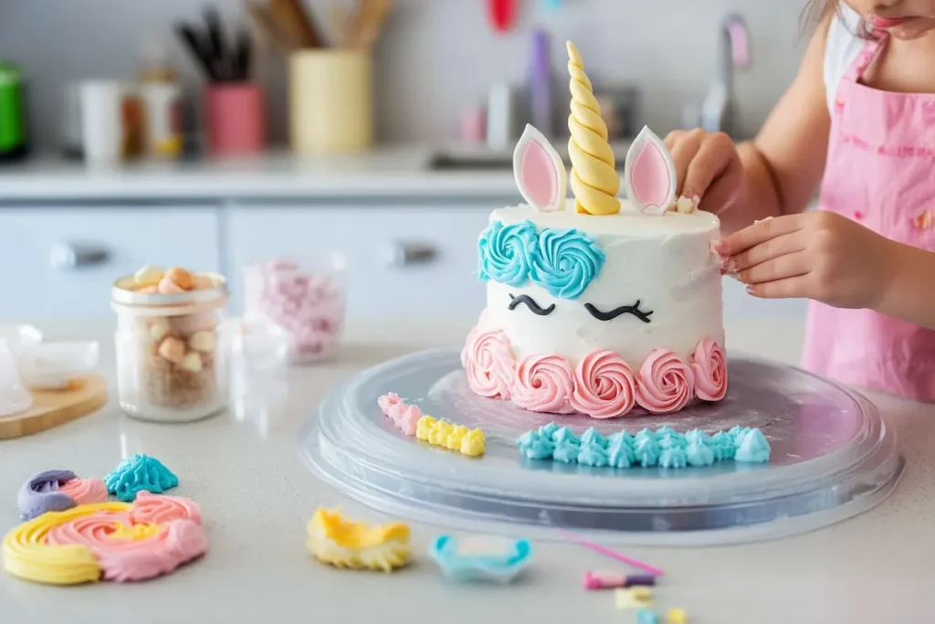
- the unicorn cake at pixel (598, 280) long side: 1 foot
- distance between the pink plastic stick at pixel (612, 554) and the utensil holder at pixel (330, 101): 5 feet
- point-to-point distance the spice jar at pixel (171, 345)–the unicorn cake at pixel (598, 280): 1 foot
